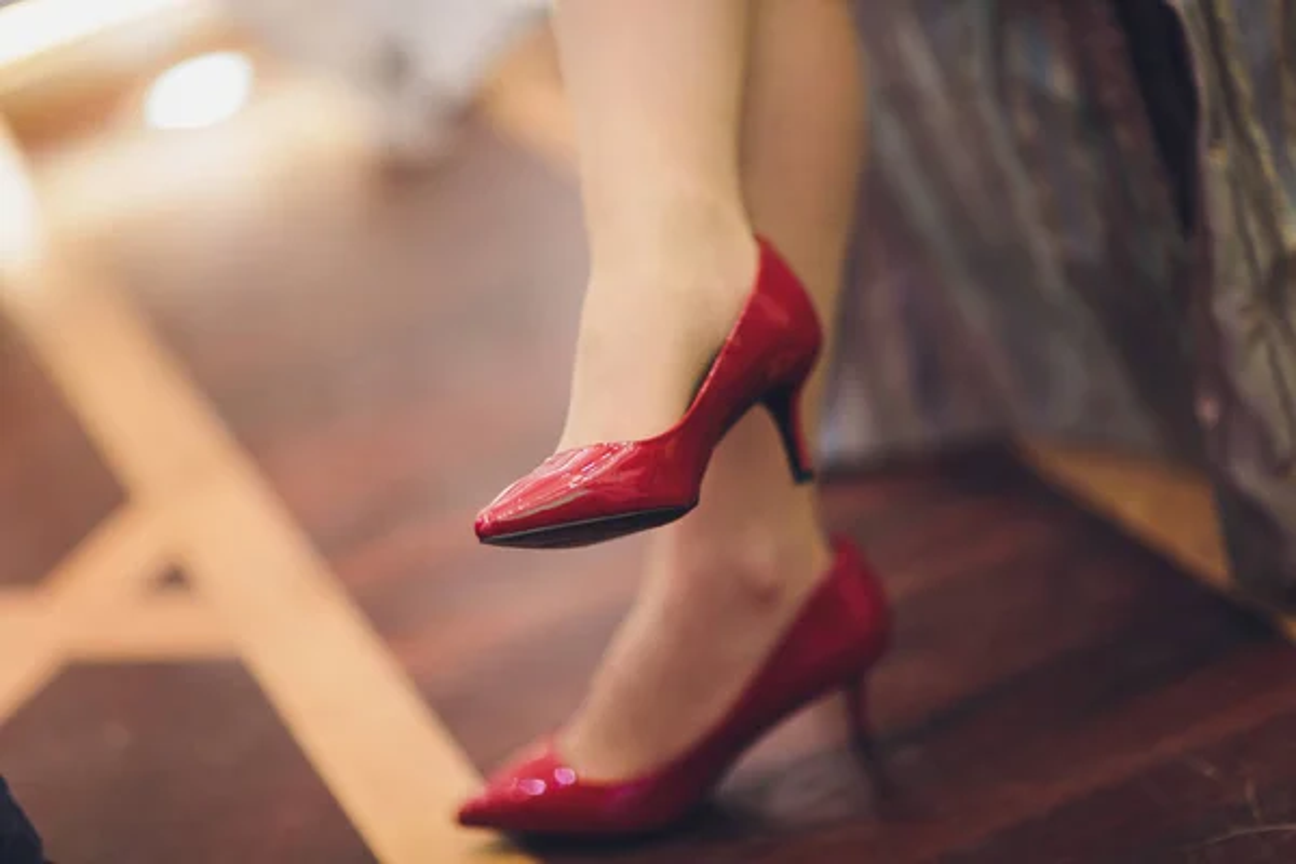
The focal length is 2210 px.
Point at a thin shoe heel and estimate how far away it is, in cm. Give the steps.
Location: (791, 428)
Edge pixels: (780, 387), (804, 482)
Size in pixels = sqrt((804 - 780)^2 + (482 - 387)^2) = 98 px
Real size ≈ 4.9 cm
Depth = focal length * real size / size in pixels = 2210 * 4.9 / 98 = 110.5 cm
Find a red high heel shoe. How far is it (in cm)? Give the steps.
Location: (692, 776)
Edge pixels: (463, 824), (886, 612)
Size in pixels = sqrt((886 - 463)^2 + (824 - 612)^2) = 473 px
Real size ≈ 25.3 cm
Depth = focal length * real size / size in pixels = 2210 * 25.3 / 473 = 118.2 cm
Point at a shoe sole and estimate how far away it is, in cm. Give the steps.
Location: (588, 530)
Edge pixels: (482, 543), (694, 506)
Size in pixels = sqrt((694 - 482)^2 + (543 - 506)^2) = 215 px
Real size ≈ 9.7 cm
Depth = focal length * real size / size in pixels = 2210 * 9.7 / 215 = 99.7 cm
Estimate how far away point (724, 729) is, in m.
1.175
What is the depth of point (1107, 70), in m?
1.246
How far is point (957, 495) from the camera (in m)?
1.478
